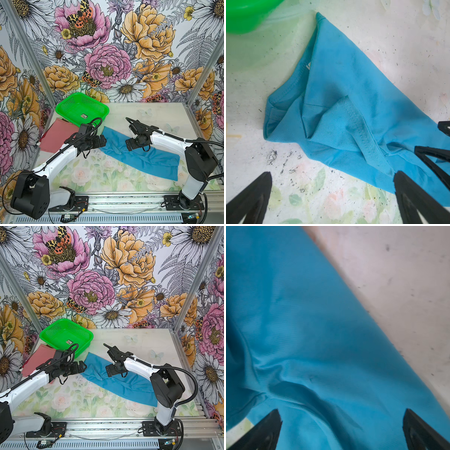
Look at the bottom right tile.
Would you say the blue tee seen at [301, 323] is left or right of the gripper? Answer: left
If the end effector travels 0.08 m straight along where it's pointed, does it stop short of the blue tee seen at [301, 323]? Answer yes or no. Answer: no
